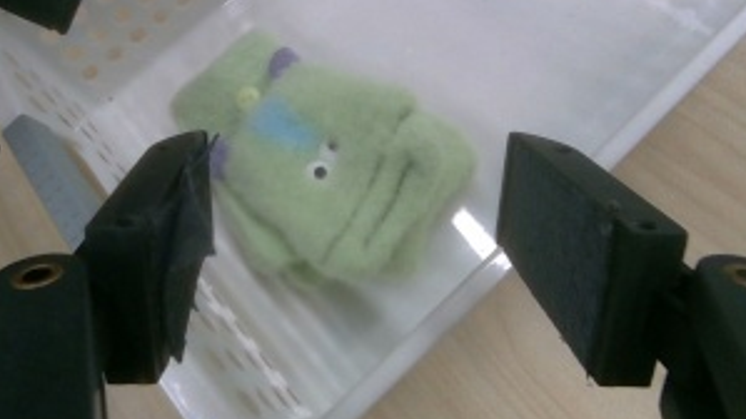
Find the true width of the fuzzy green sock. No need to be exact. Don't use digits.
eight centimetres
